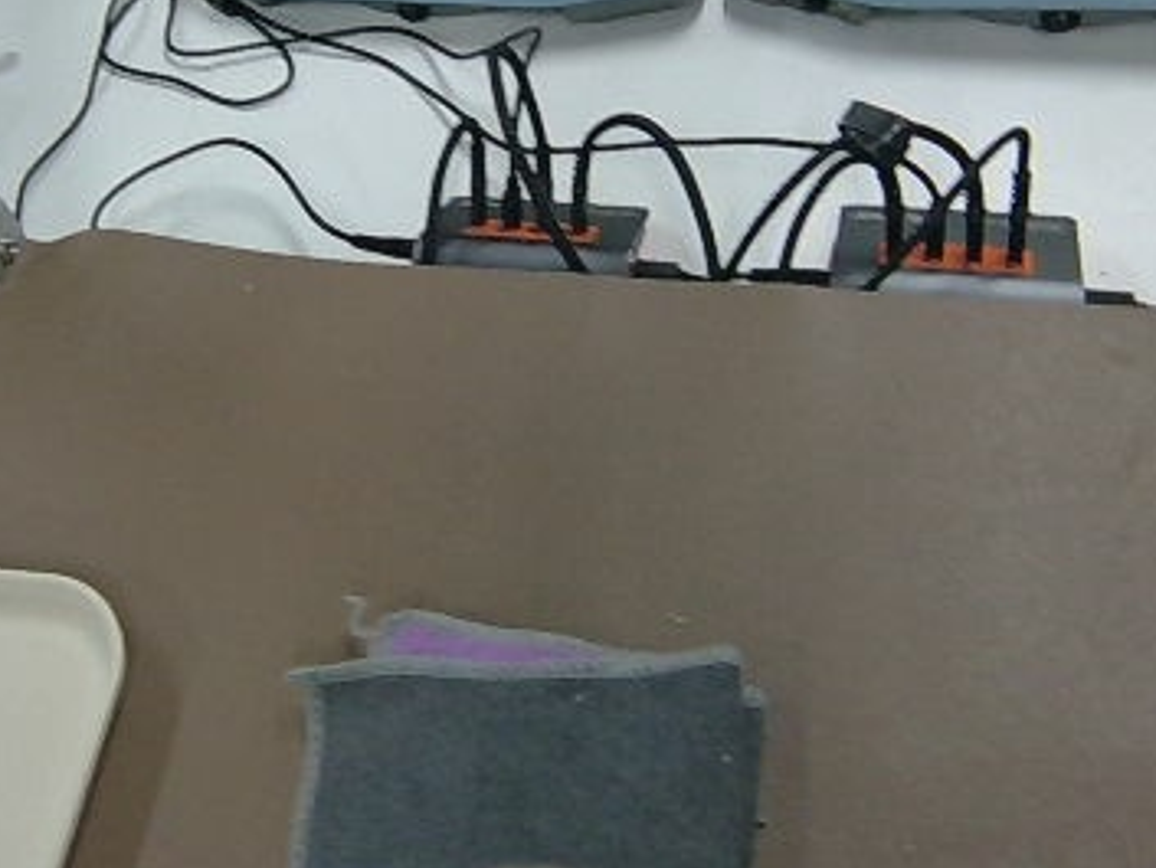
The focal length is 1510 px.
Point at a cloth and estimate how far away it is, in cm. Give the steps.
Position in the image: (476, 748)
Edge pixels: (300, 817), (751, 849)
Span in pixels = √((751 − 300)² + (849 − 817)²) = 452 px
True span ≈ 11.5 cm
Distance from the camera = focal length × true span / span in pixels = 1510 × 11.5 / 452 = 38.4 cm
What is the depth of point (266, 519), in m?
0.461
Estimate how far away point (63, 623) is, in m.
0.455
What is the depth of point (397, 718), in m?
0.407
